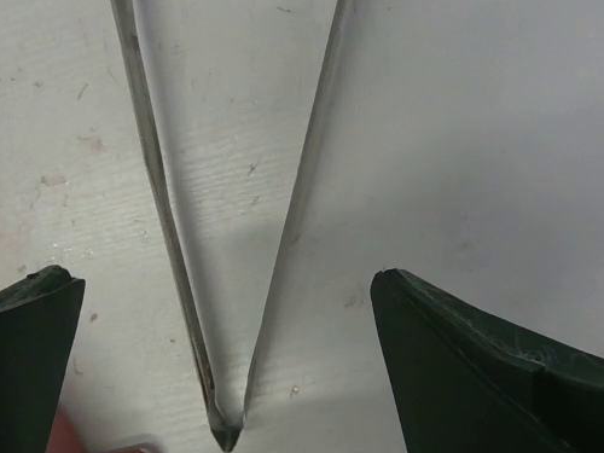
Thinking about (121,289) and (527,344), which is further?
(121,289)

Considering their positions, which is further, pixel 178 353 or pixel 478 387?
pixel 178 353

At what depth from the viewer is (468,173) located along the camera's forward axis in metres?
0.246

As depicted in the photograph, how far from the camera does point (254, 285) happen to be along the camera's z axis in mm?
254

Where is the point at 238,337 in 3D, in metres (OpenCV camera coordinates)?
(-0.031, 0.054, 0.256)

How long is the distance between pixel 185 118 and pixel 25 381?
0.166 meters

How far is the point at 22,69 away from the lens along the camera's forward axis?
0.249 meters

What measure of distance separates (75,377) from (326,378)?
5.05 inches

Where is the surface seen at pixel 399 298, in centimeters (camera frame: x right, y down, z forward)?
(2.3, 1.7, 13.1)

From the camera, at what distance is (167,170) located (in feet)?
0.823

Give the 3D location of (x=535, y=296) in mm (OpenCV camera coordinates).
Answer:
(103, 31, 249)

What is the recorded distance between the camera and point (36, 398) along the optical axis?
112 millimetres

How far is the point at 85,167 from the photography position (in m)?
0.252

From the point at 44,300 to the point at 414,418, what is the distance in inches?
3.49

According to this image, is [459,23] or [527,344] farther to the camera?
[459,23]

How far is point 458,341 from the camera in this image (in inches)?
3.92

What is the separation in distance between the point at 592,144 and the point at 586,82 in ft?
0.088

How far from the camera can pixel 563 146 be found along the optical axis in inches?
9.61

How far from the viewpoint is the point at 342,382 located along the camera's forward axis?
25.5cm

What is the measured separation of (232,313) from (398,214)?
91 millimetres

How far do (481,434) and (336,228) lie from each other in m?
0.162
